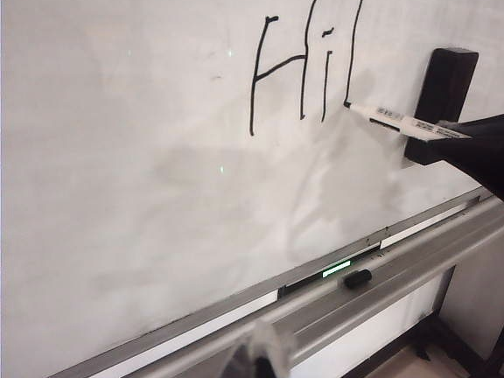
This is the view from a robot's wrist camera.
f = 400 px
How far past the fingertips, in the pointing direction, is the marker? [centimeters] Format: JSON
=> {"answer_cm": 24.9}
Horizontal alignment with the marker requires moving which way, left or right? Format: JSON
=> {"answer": "right"}
